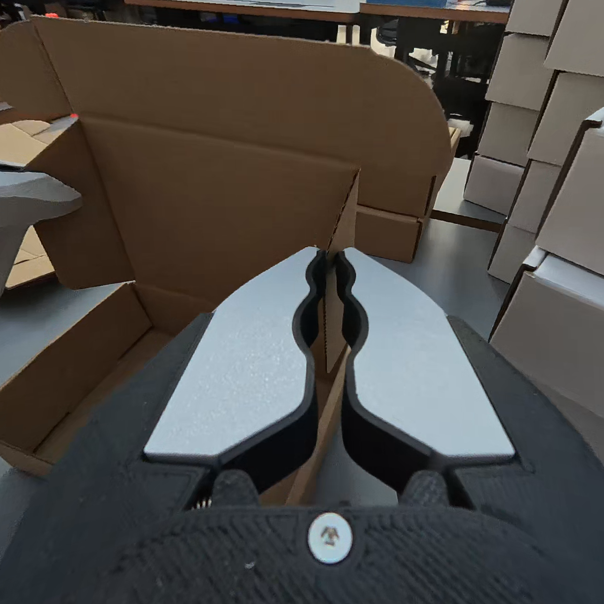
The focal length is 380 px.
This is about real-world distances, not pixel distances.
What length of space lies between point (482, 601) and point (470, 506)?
1.4 cm

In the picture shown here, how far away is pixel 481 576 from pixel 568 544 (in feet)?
0.053

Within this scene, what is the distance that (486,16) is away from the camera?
114.7cm

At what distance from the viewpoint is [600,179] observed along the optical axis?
0.126 metres

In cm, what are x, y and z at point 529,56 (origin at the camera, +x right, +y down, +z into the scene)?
(18.9, -20.5, 28.5)

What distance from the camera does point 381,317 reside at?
0.307 feet

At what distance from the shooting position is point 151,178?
0.608 ft

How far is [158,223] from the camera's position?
204 millimetres

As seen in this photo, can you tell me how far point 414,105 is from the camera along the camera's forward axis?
11.7 cm

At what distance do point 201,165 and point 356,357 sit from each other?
0.127 meters

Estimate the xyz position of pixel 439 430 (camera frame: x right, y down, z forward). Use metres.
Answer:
(0.025, 0.023, 0.068)

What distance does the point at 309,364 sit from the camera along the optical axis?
3.23 inches

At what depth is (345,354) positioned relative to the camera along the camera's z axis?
0.235m

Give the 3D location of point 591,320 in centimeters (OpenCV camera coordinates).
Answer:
(11.3, 0.6, 13.9)

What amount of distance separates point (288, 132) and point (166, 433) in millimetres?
115

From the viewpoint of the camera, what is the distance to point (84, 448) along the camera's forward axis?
0.229ft
